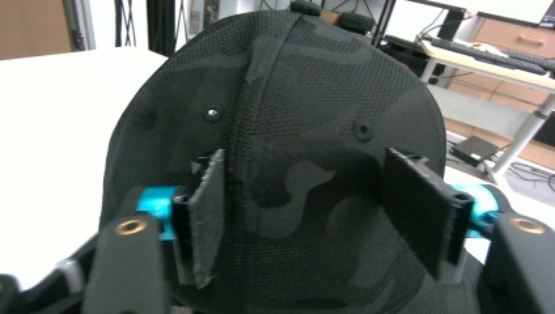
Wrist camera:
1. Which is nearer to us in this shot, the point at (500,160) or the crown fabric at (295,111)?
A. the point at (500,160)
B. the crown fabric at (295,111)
B
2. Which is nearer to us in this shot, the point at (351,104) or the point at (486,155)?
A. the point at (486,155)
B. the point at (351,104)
B
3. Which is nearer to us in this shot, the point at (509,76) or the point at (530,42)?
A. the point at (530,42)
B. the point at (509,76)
B
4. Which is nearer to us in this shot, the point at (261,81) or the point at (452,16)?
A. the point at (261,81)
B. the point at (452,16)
A
